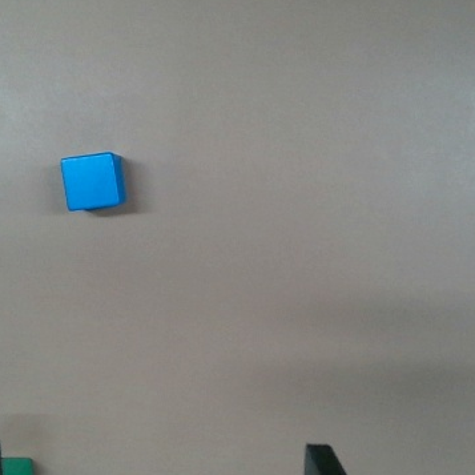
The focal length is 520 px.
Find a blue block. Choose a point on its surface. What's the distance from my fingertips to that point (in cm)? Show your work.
Where the fingertips would meet: at (158, 457), depth: about 16.4 cm
Blue block: at (92, 177), depth: about 47.8 cm
Ahead = object depth - fingertip depth = 47.8 - 16.4 = 31.4 cm
Right of the fingertips: about -8.2 cm
Down from the fingertips: about -14.5 cm
Total distance = sqrt(ahead^2 + right^2 + down^2) = sqrt(31.4^2 + (-8.2)^2 + (-14.5)^2) = 35.5 cm
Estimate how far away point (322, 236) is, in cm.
53.2
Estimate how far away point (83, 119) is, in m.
0.52
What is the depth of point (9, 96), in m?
0.51
